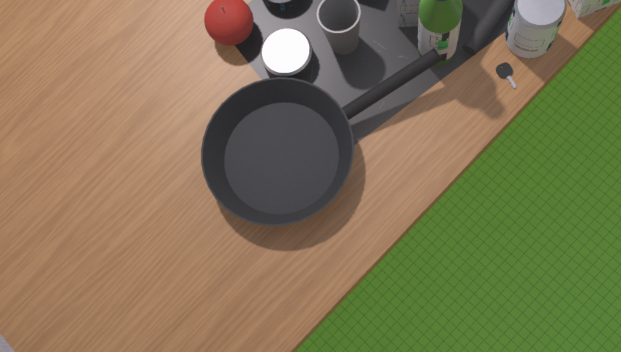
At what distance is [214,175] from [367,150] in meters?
0.243

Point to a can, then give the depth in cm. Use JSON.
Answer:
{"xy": [287, 53], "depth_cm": 114.1}

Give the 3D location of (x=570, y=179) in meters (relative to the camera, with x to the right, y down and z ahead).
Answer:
(0.670, 0.008, 1.819)

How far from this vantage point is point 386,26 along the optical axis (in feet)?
3.833

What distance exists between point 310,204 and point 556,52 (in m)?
0.459

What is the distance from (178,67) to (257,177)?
0.244 m

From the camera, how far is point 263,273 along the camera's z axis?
3.572ft

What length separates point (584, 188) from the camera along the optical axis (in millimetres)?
1809

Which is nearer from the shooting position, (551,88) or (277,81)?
(277,81)

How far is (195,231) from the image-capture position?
112.1cm

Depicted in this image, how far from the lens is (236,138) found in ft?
3.765

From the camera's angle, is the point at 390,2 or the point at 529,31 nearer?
the point at 529,31

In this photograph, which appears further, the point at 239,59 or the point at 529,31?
the point at 239,59

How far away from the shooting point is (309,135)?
1133mm

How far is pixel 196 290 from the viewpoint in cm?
109.6

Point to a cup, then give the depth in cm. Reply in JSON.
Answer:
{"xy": [340, 20], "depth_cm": 115.0}

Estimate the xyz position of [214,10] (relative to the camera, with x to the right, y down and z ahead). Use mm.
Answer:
(-153, -265, 1135)

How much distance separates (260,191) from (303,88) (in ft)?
0.579

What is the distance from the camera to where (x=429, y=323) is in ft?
5.816
